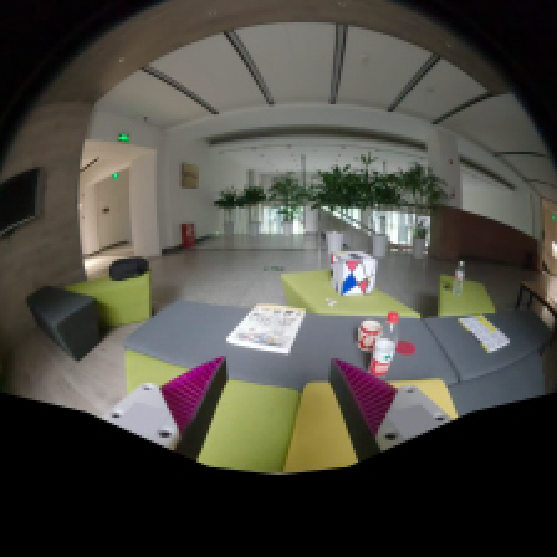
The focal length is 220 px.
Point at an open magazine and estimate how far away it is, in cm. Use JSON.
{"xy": [267, 326], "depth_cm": 88.9}
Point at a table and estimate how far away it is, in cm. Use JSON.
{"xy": [187, 339], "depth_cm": 81.0}
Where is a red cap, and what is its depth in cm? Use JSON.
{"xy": [394, 317], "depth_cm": 50.7}
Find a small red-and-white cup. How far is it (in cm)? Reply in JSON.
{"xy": [366, 334], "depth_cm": 69.4}
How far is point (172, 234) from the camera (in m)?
4.71
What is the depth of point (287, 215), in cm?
607.8
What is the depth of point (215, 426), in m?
0.44
